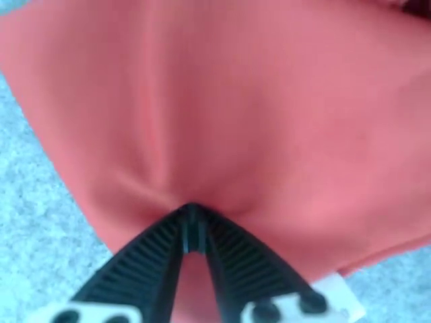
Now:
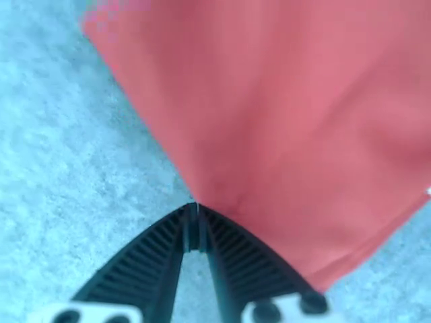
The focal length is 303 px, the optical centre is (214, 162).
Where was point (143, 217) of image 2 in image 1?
[65, 236]
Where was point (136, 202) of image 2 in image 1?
[57, 220]
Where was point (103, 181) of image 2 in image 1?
[20, 197]
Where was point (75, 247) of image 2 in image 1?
out of view
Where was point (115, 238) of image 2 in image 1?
[37, 257]
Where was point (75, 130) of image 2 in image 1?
out of view
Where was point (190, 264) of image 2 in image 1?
hidden
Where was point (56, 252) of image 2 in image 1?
out of view
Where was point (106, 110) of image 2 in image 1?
[19, 120]
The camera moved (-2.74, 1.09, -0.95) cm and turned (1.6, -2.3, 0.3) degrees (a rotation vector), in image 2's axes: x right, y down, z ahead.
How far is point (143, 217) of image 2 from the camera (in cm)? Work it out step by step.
In image 1: (65, 236)
Lens distortion: small
With the camera's turn undone = (65, 236) rotated by (-1.6, 2.3, -0.3) degrees = (79, 244)
Shift in x = 79 − 143 = -64 px
Pixels from centre = 79 − 214 = -135 px
Depth = (focal length × move right − pixels from centre × move ahead) ÷ shift = (303 × (-2.74) − (-135) × (-0.95)) ÷ (-64) = (-830.22 − 128.25) ÷ (-64) = -958.47 ÷ (-64) = 15.0 cm
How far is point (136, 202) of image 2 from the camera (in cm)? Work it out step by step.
In image 1: (57, 220)
Lens distortion: small
With the camera's turn undone = (57, 220) rotated by (-1.6, 2.3, -0.3) degrees = (72, 228)
Shift in x = 72 − 136 = -64 px
Pixels from centre = 72 − 214 = -142 px
Depth = (focal length × move right − pixels from centre × move ahead) ÷ shift = (303 × (-2.74) − (-142) × (-0.95)) ÷ (-64) = (-830.22 − 134.9) ÷ (-64) = -965.12 ÷ (-64) = 15.1 cm
